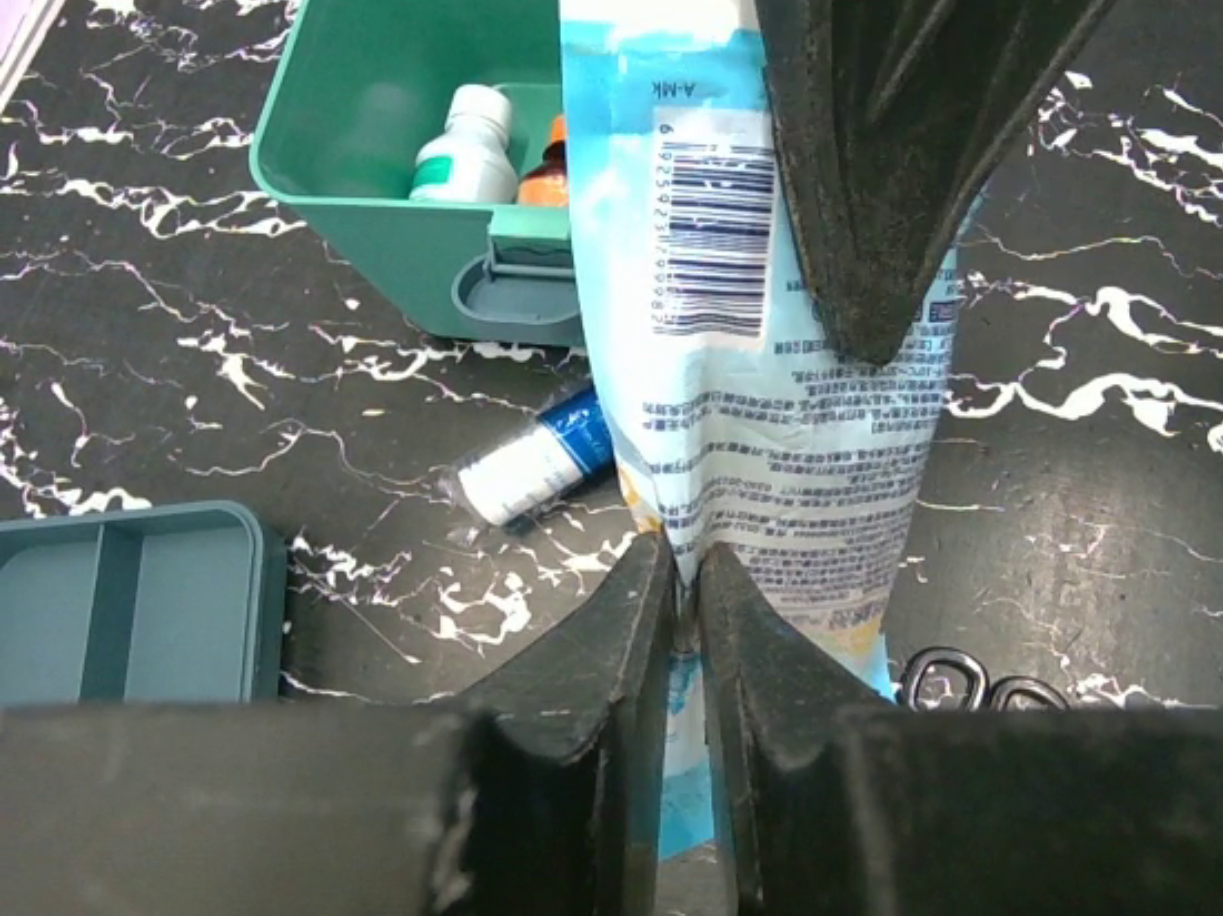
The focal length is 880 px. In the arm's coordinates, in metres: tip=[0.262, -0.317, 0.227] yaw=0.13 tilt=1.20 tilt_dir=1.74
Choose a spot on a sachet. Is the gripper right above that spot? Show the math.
Sachet: pixel (734, 292)
Spot straight below the gripper: (685, 563)
Error right in the image ≈ 0.011 m
Error up in the image ≈ 0.032 m
Image right, in the arm's axes = (cos(yaw), sin(yaw)) = (cos(0.13), sin(0.13)) = (0.992, 0.130)
Image up, in the arm's axes = (-sin(yaw), cos(yaw)) = (-0.130, 0.992)
Move = error right · image right + error up · image up = 0.011 · (0.992, 0.130) + 0.032 · (-0.130, 0.992) = (0.007, 0.033) m
Target = tip + move = (0.262, -0.317) + (0.007, 0.033) = (0.269, -0.284) m
Distance to move = √(0.007² + 0.033²) = 0.034 m
Lined up (within 0.02 m)? 0.034 ≥ 0.02, so no
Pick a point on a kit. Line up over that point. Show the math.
Kit: pixel (381, 225)
Spot straight below the gripper: (685, 563)
Error right in the image ≈ -0.118 m
Error up in the image ≈ 0.138 m
Image right, in the arm's axes = (cos(yaw), sin(yaw)) = (cos(0.13), sin(0.13)) = (0.992, 0.130)
Image up, in the arm's axes = (-sin(yaw), cos(yaw)) = (-0.130, 0.992)
Move = error right · image right + error up · image up = -0.118 · (0.992, 0.130) + 0.138 · (-0.130, 0.992) = (-0.135, 0.122) m
Target = tip + move = (0.262, -0.317) + (-0.135, 0.122) = (0.127, -0.195) m
Distance to move = √((-0.135)² + 0.122²) = 0.182 m
Already lined up (within 0.02 m)? 0.182 ≥ 0.02, so no
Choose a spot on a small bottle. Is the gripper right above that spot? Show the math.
Small bottle: pixel (537, 463)
Spot straight below the gripper: (685, 563)
Error right in the image ≈ -0.082 m
Error up in the image ≈ 0.079 m
Image right, in the arm's axes = (cos(yaw), sin(yaw)) = (cos(0.13), sin(0.13)) = (0.992, 0.130)
Image up, in the arm's axes = (-sin(yaw), cos(yaw)) = (-0.130, 0.992)
Move = error right · image right + error up · image up = -0.082 · (0.992, 0.130) + 0.079 · (-0.130, 0.992) = (-0.092, 0.068) m
Target = tip + move = (0.262, -0.317) + (-0.092, 0.068) = (0.170, -0.249) m
Distance to move = √((-0.092)² + 0.068²) = 0.114 m
Lined up (within 0.02 m)? 0.114 ≥ 0.02, so no
